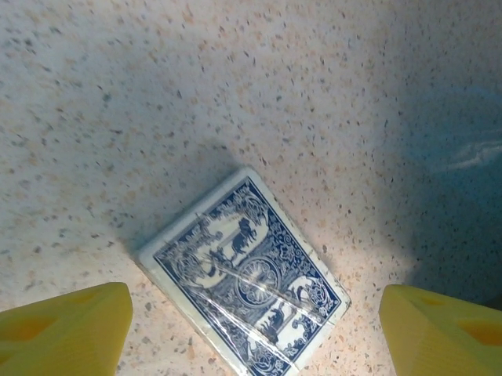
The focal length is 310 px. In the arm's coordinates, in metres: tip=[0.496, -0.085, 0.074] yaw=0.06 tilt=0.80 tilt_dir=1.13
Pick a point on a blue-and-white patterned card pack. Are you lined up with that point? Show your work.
Blue-and-white patterned card pack: at (236, 265)
Where the gripper would land, going straight down: (213, 286)
Error right in the image ≈ 0.010 m
Error up in the image ≈ 0.008 m
Image right, in the arm's axes = (cos(yaw), sin(yaw)) = (cos(0.06), sin(0.06)) = (0.998, 0.060)
Image up, in the arm's axes = (-sin(yaw), cos(yaw)) = (-0.060, 0.998)
Move = error right · image right + error up · image up = 0.010 · (0.998, 0.060) + 0.008 · (-0.060, 0.998) = (0.010, 0.009) m
Goal = tip + move = (0.496, -0.085) + (0.010, 0.009) = (0.506, -0.076) m
Distance to move = √(0.010² + 0.009²) = 0.013 m
Lined up (within 0.02 m)? 0.013 < 0.02, so yes
